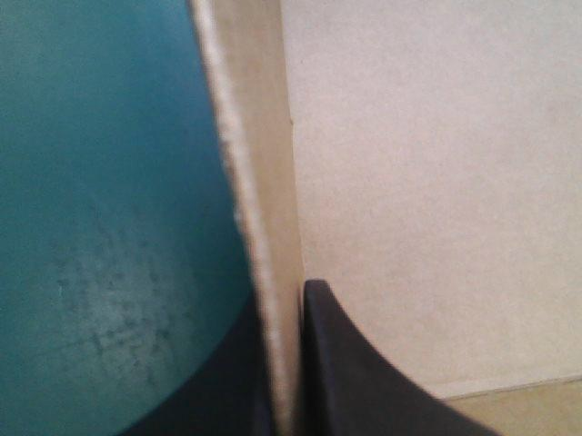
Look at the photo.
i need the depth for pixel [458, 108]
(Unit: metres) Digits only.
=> 0.165
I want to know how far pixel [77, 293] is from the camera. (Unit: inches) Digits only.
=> 7.2
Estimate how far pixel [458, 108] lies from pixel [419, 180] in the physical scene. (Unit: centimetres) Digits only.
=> 2.9
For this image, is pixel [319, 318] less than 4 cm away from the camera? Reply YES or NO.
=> NO.
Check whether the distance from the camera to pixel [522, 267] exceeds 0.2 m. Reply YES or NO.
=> NO.
